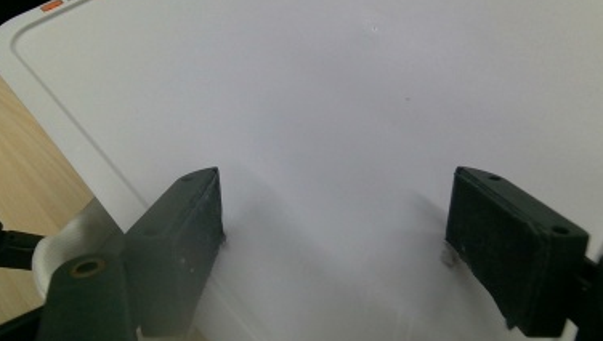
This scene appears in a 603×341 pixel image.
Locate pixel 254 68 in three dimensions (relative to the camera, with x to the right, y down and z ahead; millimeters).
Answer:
(-22, -49, 166)

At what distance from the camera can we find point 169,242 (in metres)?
0.066

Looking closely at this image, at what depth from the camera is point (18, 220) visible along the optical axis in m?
0.294

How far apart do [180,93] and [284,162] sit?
60mm

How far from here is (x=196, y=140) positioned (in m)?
0.137

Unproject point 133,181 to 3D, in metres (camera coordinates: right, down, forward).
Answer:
(-0.056, 0.004, 0.117)

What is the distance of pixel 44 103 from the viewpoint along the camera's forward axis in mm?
136

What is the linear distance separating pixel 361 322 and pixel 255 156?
7.1 cm

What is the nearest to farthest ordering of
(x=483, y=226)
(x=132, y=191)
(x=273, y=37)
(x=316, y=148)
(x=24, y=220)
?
(x=483, y=226), (x=132, y=191), (x=316, y=148), (x=273, y=37), (x=24, y=220)

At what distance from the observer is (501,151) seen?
146mm

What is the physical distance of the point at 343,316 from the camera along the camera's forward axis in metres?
0.094

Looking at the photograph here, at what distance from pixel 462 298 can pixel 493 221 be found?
0.100ft

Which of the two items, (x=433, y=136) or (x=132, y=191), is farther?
(x=433, y=136)

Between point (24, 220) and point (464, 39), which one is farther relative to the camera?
point (24, 220)

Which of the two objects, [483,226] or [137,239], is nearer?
[137,239]

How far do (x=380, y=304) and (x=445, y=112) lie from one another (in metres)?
0.101

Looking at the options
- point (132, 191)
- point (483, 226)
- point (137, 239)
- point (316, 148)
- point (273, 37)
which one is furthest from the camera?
point (273, 37)

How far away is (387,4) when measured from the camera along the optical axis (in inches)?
7.53

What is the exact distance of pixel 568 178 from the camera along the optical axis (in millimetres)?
137

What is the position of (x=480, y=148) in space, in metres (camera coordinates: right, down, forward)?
(0.076, -0.009, 0.146)

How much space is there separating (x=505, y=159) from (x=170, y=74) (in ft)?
0.496

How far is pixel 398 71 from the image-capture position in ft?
0.558

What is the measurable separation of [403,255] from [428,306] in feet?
0.056
